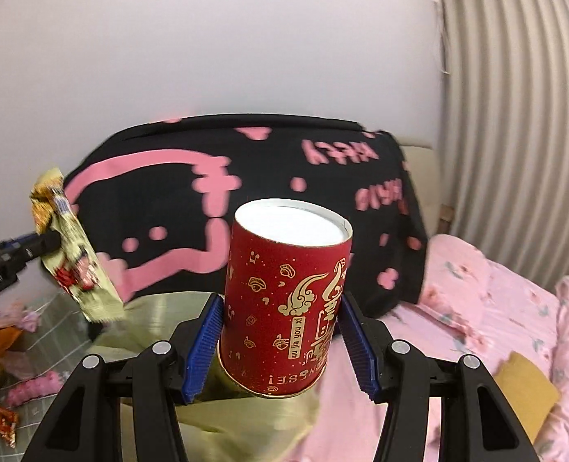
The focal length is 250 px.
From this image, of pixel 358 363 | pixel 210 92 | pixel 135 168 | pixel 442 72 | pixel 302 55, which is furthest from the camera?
pixel 442 72

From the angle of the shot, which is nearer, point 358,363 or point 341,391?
point 358,363

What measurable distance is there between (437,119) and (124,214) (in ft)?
5.797

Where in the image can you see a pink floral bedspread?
(506,308)

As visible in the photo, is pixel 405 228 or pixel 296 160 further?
pixel 405 228

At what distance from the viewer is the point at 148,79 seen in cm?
33.5

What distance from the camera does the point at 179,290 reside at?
33.8cm

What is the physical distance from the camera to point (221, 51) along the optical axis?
400 millimetres

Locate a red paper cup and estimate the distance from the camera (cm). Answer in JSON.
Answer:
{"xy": [286, 308], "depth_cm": 9.3}

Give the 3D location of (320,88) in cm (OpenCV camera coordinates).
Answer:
(9.7, -38.5, 60.5)

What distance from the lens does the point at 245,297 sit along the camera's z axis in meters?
0.097

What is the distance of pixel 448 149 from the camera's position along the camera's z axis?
4.688ft

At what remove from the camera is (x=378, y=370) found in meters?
0.068

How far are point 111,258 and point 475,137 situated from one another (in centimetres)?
188.3

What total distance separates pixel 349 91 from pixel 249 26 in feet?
1.276

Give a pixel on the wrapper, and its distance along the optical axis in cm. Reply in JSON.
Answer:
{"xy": [75, 271], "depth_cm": 14.2}

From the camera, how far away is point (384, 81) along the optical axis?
805 mm

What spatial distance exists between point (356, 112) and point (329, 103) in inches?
5.80

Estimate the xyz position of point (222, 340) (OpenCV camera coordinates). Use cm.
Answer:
(-3.0, 5.3, 11.4)

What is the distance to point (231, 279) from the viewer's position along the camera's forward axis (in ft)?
0.334
